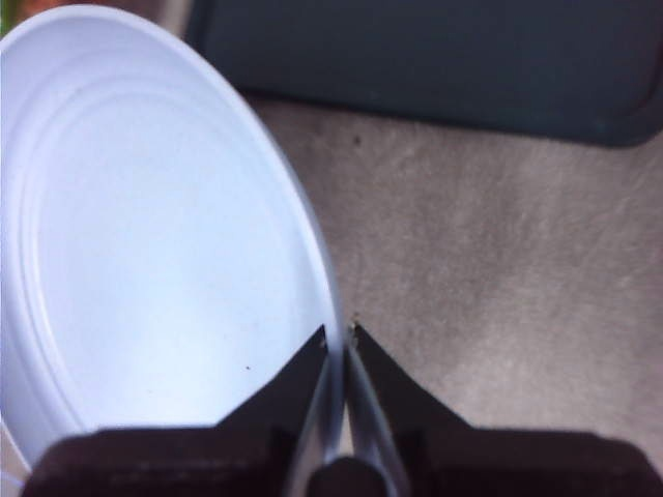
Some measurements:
the spot at (40, 201) depth (from camera): 197 mm
the tray located at (435, 62) z distance from camera: 241 mm
more distant: the spot at (345, 469) or the spot at (549, 172): the spot at (549, 172)
distance from camera to the spot at (80, 305): 201 mm
range to the spot at (614, 469): 53 mm
the spot at (626, 291) to the tray located at (435, 62) dist: 142 mm
the spot at (626, 291) distance from viewpoint: 209 mm
